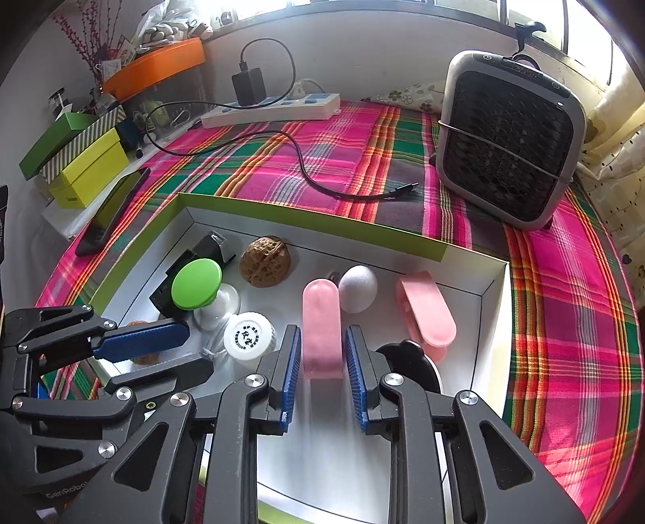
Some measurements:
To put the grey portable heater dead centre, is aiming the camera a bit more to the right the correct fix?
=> Yes
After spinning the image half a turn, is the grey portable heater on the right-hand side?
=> No
